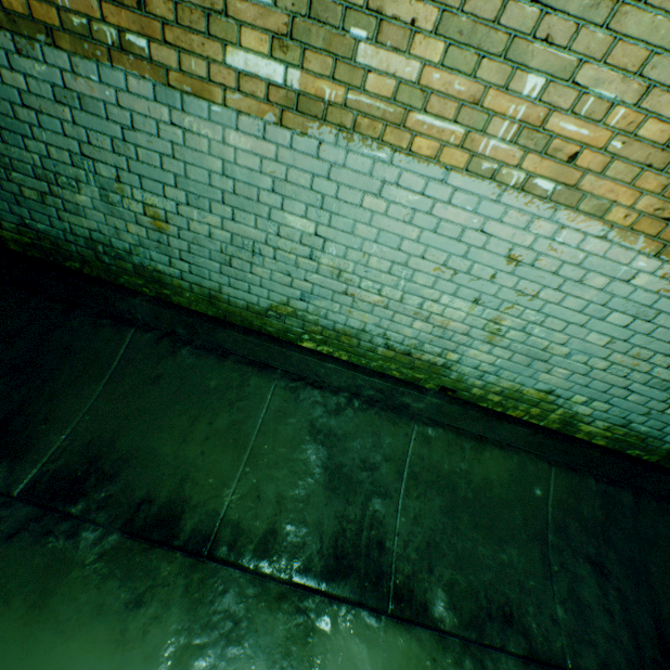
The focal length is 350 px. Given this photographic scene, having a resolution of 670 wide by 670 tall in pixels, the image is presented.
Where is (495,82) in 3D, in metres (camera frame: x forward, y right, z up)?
(1.55, 0.72, 1.14)

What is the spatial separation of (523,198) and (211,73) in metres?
1.75

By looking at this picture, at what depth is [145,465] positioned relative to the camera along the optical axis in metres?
2.51

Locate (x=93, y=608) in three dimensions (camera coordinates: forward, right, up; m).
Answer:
(2.04, -1.40, -1.58)

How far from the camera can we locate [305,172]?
200 cm

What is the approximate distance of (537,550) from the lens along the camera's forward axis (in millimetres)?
2729

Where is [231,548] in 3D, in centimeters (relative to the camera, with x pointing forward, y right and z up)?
(230, -68, -140)

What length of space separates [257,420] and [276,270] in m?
1.22

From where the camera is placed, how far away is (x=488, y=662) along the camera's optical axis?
2.31m

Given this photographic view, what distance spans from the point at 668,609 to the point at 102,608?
4020mm

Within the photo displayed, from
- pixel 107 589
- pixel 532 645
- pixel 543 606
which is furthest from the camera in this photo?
pixel 543 606

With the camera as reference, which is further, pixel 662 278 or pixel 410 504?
pixel 410 504

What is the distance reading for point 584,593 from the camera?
8.58 ft

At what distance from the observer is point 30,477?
230 cm

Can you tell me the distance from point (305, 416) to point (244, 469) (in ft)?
1.99

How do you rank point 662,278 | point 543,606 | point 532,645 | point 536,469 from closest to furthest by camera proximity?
point 662,278 < point 532,645 < point 543,606 < point 536,469

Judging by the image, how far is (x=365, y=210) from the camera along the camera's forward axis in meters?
2.07

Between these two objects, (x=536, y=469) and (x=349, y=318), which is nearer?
(x=349, y=318)

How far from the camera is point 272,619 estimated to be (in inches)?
86.4

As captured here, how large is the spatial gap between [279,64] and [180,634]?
315 centimetres

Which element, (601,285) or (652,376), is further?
(652,376)

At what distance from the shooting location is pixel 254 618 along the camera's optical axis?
85.8 inches

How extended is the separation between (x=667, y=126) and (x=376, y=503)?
2.76 metres
